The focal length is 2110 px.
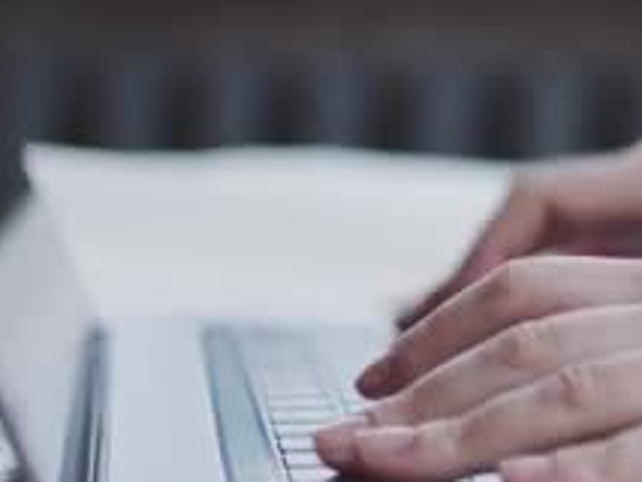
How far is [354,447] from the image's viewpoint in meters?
0.54

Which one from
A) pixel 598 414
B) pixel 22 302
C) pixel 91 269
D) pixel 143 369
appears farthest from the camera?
pixel 91 269

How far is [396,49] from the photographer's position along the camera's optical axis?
2317 mm

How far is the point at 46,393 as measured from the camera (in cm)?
61

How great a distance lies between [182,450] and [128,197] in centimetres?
73

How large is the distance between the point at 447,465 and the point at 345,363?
0.25 m

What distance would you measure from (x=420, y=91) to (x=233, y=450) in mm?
1683

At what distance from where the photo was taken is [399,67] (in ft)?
7.52

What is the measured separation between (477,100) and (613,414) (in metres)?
1.74

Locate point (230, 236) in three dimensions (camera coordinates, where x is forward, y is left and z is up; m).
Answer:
(1.22, 0.05, 0.00)

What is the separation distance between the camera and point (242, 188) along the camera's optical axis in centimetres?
134

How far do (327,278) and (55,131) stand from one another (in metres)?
1.26

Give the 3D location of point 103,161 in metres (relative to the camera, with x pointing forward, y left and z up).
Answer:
(1.52, 0.15, 0.06)

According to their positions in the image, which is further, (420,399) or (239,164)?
(239,164)

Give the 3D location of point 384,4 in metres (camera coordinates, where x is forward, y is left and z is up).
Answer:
(2.32, -0.07, 0.26)

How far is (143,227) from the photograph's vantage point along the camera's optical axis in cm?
124

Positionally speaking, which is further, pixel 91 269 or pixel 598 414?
pixel 91 269

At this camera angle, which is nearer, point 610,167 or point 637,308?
point 637,308

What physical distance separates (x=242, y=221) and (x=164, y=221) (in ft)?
0.15

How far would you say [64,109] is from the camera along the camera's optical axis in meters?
2.31

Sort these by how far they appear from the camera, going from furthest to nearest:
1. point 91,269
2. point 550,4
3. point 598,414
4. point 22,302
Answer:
point 550,4 → point 91,269 → point 22,302 → point 598,414

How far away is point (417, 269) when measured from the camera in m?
1.13

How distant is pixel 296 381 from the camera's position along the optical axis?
0.75 m
